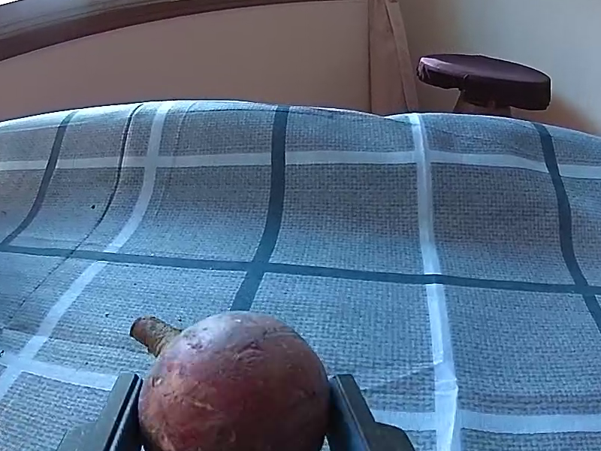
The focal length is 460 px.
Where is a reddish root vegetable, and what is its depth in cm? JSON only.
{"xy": [237, 398], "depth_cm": 9.1}
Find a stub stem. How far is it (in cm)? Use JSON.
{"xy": [153, 333], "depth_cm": 12.7}
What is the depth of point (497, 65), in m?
1.667
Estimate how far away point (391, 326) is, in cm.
22.2
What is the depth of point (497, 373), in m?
0.186
